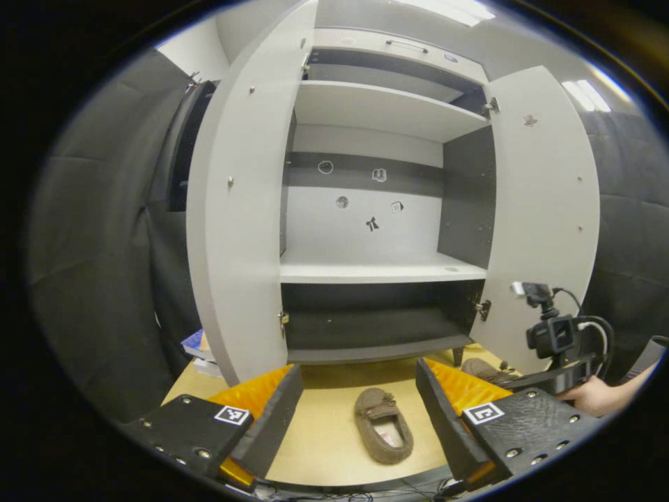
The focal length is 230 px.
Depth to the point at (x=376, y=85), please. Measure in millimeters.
529 mm

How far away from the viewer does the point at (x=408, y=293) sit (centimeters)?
65.9 cm

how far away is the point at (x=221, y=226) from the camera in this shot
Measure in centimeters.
15.0 cm

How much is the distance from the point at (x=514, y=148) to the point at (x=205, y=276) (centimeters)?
58.5 cm

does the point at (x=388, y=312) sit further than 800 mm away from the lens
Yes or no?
no

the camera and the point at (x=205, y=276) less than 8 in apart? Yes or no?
yes

